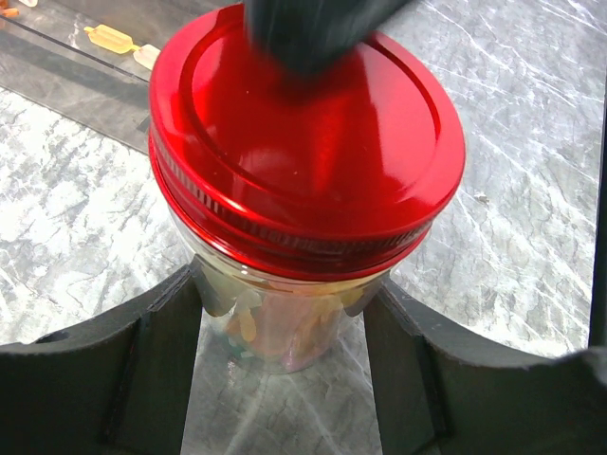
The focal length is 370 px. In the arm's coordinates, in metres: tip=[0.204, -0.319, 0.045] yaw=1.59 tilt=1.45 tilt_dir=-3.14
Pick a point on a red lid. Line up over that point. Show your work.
Red lid: pixel (319, 179)
Spot straight below the gripper: (287, 274)
Error right in the picture ≈ -0.004 m
Error up in the picture ≈ -0.027 m, after correcting for the viewing angle (in raw pixels, the point is above the landing spot)
Picture right, in the arm's axes = (cos(yaw), sin(yaw)) = (cos(1.59), sin(1.59)) = (-0.019, 1.000)
Picture up, in the arm's axes = (-sin(yaw), cos(yaw)) = (-1.000, -0.019)
Move = error right × picture right + error up × picture up = -0.004 × (-0.019, 1.000) + (-0.027) × (-1.000, -0.019) = (0.027, -0.003) m
New position = tip + move = (0.204, -0.319) + (0.027, -0.003) = (0.231, -0.322) m
Length of the move = √(0.027² + (-0.003)²) = 0.027 m
Already lined up (within 0.02 m)? 0.027 ≥ 0.02, so no
